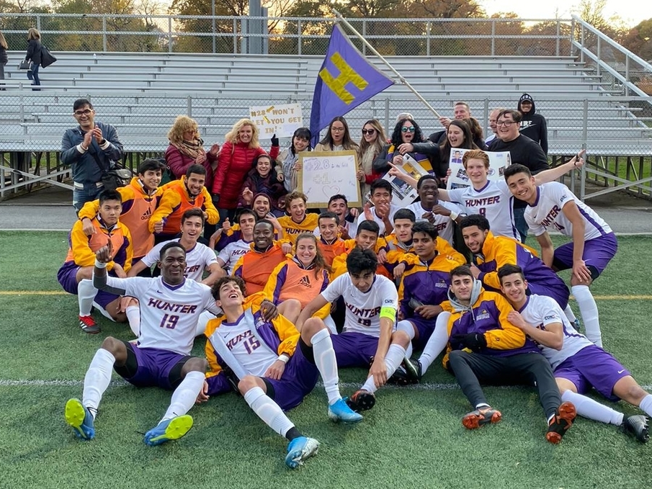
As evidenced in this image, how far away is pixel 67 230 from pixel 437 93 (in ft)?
31.8

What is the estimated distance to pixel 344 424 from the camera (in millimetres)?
4184

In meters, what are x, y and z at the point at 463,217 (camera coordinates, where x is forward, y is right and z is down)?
(5.76, 1.19, -0.23)

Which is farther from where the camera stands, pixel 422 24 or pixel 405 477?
pixel 422 24

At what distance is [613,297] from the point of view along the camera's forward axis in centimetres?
699

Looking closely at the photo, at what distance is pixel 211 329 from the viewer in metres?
4.65

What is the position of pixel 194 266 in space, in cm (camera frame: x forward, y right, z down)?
(614, -122, 20)

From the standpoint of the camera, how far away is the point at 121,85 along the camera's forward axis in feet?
55.6

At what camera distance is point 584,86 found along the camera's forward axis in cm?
1681

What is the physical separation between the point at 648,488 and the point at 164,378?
298 cm

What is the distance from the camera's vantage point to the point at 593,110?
14217mm

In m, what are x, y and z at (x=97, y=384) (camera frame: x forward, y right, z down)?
(4.07, -1.40, 0.86)

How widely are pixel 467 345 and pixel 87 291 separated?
3.39m

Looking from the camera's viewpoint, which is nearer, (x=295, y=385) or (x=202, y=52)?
(x=295, y=385)

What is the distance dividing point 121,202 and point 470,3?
20.2m

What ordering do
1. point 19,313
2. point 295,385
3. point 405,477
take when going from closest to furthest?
point 405,477
point 295,385
point 19,313

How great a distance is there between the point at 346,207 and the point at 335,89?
163 centimetres

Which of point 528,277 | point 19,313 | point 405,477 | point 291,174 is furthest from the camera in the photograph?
point 291,174

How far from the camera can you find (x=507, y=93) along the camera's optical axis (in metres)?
16.4

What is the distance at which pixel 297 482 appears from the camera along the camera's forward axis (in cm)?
350

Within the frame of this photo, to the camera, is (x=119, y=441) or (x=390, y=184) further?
(x=390, y=184)

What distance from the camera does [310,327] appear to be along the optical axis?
411cm

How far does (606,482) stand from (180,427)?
2.33m
